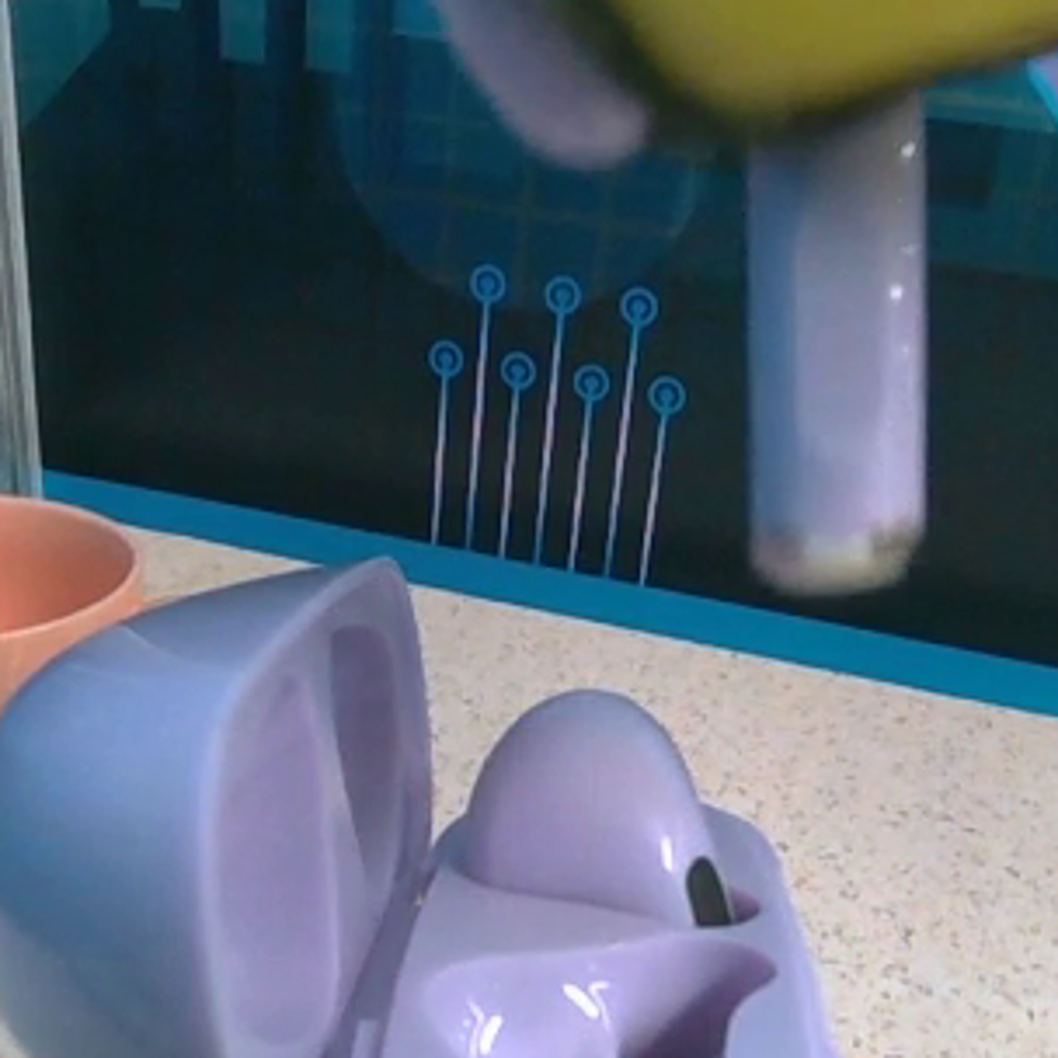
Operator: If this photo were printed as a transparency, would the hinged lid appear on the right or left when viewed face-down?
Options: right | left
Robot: right
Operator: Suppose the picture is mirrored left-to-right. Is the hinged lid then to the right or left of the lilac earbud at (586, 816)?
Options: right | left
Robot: right
